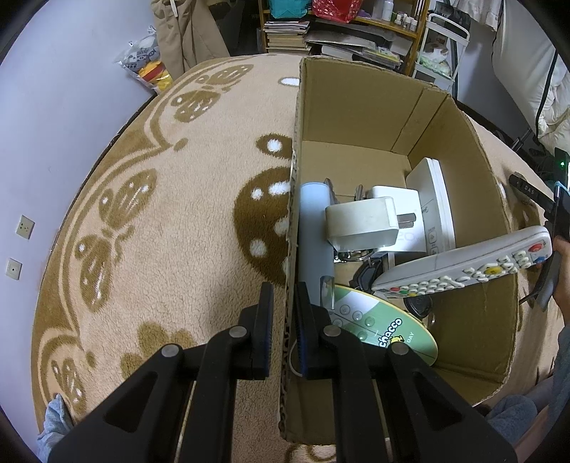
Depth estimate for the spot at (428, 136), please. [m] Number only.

0.180

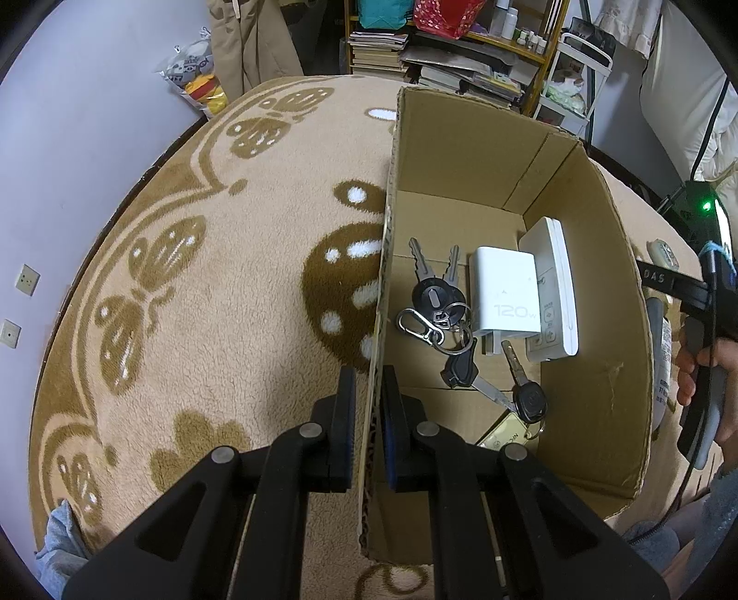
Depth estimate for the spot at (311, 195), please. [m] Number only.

0.249

